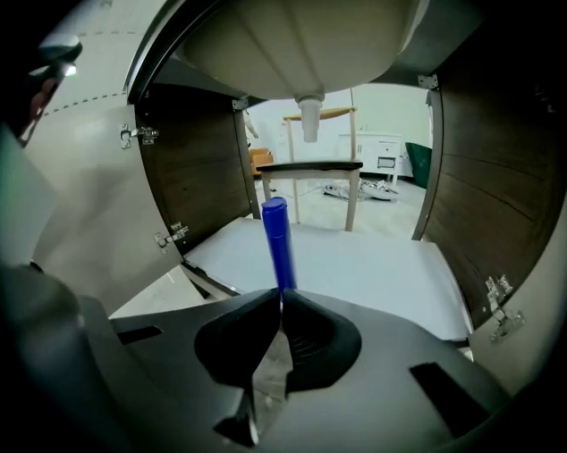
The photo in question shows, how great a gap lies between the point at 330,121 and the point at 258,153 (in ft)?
5.516

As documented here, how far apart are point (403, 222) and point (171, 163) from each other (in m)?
1.290

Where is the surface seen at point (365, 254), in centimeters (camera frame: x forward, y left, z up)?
(29.5, -20.0, -6.8)

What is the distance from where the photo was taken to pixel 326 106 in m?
1.997

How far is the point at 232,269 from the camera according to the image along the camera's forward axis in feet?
1.004

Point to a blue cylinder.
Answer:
(276, 238)

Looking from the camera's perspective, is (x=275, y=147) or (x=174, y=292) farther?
(x=275, y=147)

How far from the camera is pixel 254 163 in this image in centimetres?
253.8

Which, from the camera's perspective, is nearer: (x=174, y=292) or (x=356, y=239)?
(x=356, y=239)

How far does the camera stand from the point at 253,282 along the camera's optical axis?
26.8cm

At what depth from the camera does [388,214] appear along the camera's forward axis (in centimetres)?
90.1

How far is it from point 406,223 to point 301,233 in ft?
2.953

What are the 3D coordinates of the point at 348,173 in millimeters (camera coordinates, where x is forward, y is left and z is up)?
(361, -193, 157)

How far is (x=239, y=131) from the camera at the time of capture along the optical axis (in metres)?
0.476

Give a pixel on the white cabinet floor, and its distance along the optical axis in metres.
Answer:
(391, 266), 0.248 metres

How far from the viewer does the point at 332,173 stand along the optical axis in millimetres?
381

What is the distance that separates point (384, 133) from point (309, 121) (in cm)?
220.7

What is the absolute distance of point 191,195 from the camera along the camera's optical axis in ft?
1.185

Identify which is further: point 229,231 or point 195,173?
point 229,231
